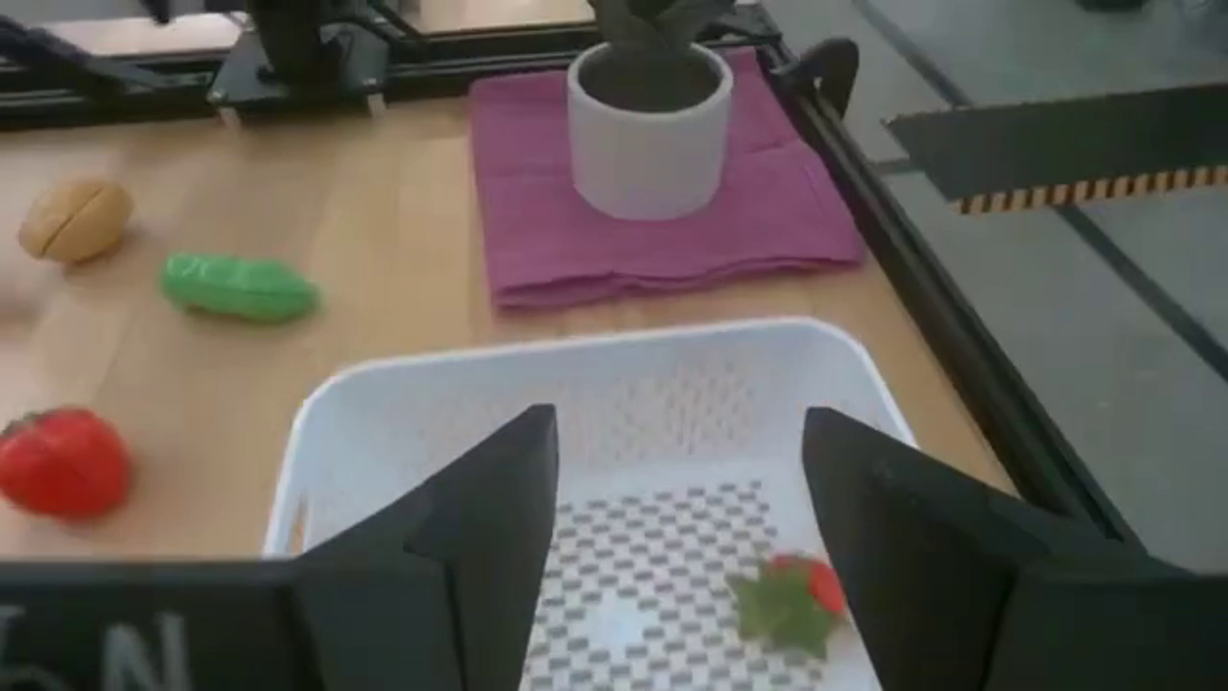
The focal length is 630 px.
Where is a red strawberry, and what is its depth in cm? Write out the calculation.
Position in the image: (795, 590)
Edge pixels: (772, 644), (798, 556)
Size in the image = sqrt((798 - 772)^2 + (644 - 556)^2) = 92 px
Actual size: about 3.5 cm
Depth = focal length * actual size / size in the image = 630 * 3.5 / 92 = 24.0 cm
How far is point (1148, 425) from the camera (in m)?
1.333
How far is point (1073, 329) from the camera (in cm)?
151.6
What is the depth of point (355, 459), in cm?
22.1
